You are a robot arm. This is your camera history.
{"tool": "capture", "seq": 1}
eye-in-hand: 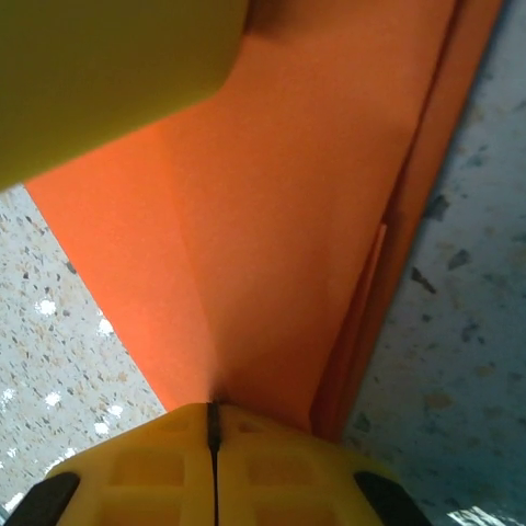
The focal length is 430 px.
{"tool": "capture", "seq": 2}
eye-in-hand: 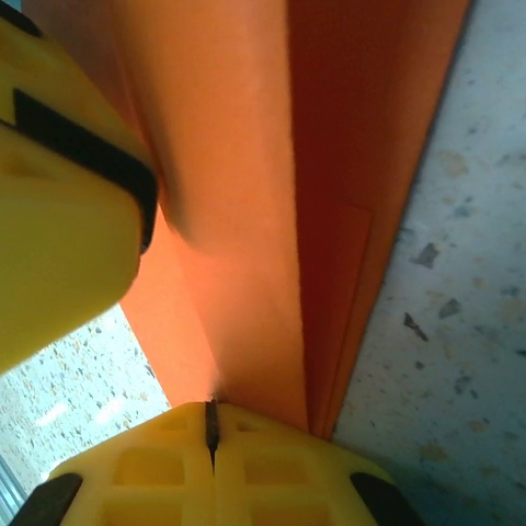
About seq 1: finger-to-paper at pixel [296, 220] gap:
5.2 centimetres
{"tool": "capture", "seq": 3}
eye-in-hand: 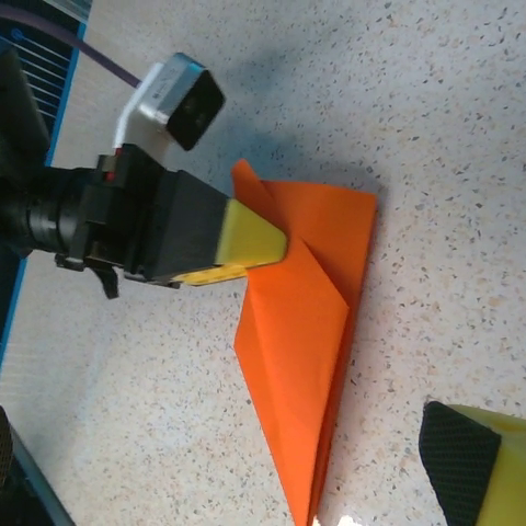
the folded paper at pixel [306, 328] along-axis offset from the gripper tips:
11.9 centimetres
